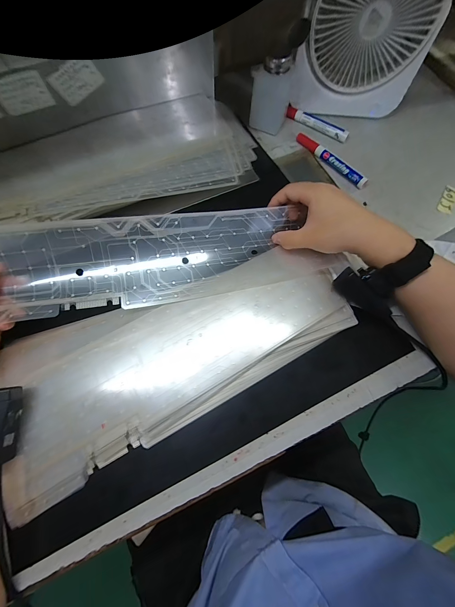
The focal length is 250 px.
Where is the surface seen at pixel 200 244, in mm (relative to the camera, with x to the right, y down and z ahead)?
(-35, -77, 328)

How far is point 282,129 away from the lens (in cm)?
45.0

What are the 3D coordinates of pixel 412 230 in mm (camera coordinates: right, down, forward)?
(286, -112, 386)

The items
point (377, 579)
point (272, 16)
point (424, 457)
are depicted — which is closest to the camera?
point (377, 579)

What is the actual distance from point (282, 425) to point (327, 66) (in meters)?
0.53

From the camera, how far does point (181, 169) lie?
1.149 feet

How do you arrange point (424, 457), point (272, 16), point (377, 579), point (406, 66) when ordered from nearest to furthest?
point (377, 579) → point (406, 66) → point (272, 16) → point (424, 457)

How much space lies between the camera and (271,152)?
424 millimetres

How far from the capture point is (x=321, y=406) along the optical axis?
11.29 inches

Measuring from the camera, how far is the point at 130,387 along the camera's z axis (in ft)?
0.89

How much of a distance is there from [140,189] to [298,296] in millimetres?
253

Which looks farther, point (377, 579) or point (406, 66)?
point (406, 66)

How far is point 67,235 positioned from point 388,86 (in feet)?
1.78

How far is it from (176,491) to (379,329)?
29.3 cm

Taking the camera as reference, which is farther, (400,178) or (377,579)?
(400,178)

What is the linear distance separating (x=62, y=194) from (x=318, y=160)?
39.7 cm

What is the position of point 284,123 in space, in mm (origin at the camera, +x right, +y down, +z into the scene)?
(102, -325, 451)

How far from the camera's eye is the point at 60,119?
0.37 m

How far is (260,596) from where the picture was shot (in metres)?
0.28

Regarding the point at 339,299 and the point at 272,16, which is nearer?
the point at 339,299

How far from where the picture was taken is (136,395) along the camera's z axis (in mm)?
268

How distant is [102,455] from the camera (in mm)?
260

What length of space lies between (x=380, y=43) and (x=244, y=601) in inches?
29.38
